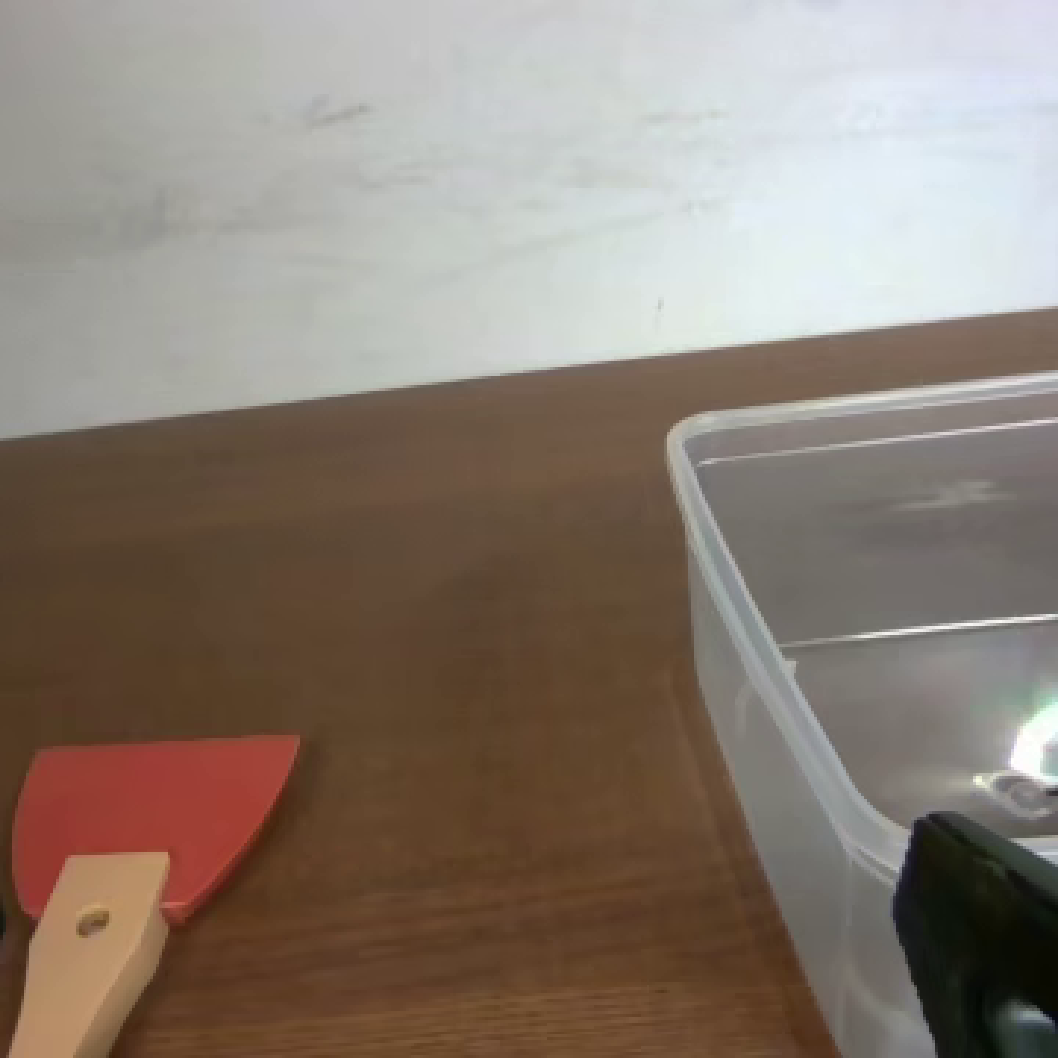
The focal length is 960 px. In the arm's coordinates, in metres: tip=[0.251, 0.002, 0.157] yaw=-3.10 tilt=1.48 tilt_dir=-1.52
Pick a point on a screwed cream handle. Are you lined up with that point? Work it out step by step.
Screwed cream handle: pixel (95, 944)
Spot straight below the gripper: below the picture
Offset right in the picture ≈ -0.120 m
Offset up in the picture ≈ 0.105 m
Picture right, in the arm's axes = (cos(yaw), sin(yaw)) = (cos(-3.10), sin(-3.10)) = (-0.999, -0.042)
Picture up, in the arm's axes = (-sin(yaw), cos(yaw)) = (0.042, -0.999)
Move = offset right · picture right + offset up · picture up = -0.120 · (-0.999, -0.042) + 0.105 · (0.042, -0.999) = (0.124, -0.100) m
Goal = tip + move = (0.251, 0.002) + (0.124, -0.100) = (0.375, -0.098) m
Length of the move = √(0.124² + (-0.100)²) = 0.159 m
Lined up (within 0.02 m)? 0.159 ≥ 0.02, so no
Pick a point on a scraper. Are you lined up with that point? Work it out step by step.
Scraper: pixel (142, 812)
Spot straight below the gripper: below the picture
Offset right in the picture ≈ -0.121 m
Offset up in the picture ≈ 0.155 m
Picture right, in the arm's axes = (cos(yaw), sin(yaw)) = (cos(-3.10), sin(-3.10)) = (-0.999, -0.042)
Picture up, in the arm's axes = (-sin(yaw), cos(yaw)) = (0.042, -0.999)
Move = offset right · picture right + offset up · picture up = -0.121 · (-0.999, -0.042) + 0.155 · (0.042, -0.999) = (0.127, -0.150) m
Goal = tip + move = (0.251, 0.002) + (0.127, -0.150) = (0.378, -0.148) m
Length of the move = √(0.127² + (-0.150)²) = 0.197 m
Lined up (within 0.02 m)? 0.197 ≥ 0.02, so no
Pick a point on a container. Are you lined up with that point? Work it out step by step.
Container: pixel (1035, 574)
Spot straight below the gripper: below the picture
Offset right in the picture ≈ 0.200 m
Offset up in the picture ≈ 0.231 m
Picture right, in the arm's axes = (cos(yaw), sin(yaw)) = (cos(-3.10), sin(-3.10)) = (-0.999, -0.042)
Picture up, in the arm's axes = (-sin(yaw), cos(yaw)) = (0.042, -0.999)
Move = offset right · picture right + offset up · picture up = 0.200 · (-0.999, -0.042) + 0.231 · (0.042, -0.999) = (-0.190, -0.239) m
Goal = tip + move = (0.251, 0.002) + (-0.190, -0.239) = (0.061, -0.237) m
Length of the move = √((-0.190)² + (-0.239)²) = 0.305 m
Lined up (within 0.02 m)? 0.305 ≥ 0.02, so no
